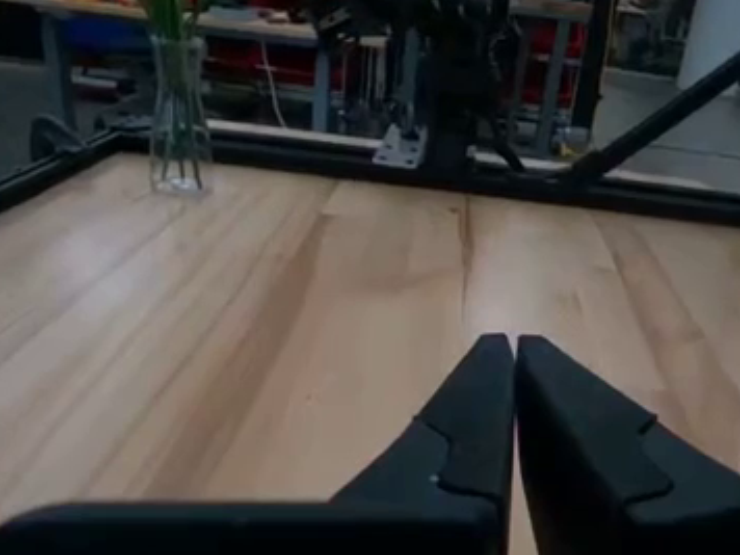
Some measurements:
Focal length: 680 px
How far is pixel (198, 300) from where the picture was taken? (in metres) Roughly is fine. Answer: Approximately 0.49 meters
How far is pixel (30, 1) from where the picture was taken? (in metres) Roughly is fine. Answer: Approximately 2.81 meters
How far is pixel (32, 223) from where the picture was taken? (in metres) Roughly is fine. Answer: Approximately 0.59 meters
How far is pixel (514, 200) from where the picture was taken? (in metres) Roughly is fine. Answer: Approximately 0.73 meters
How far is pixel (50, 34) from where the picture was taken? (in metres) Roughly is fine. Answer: Approximately 3.12 meters
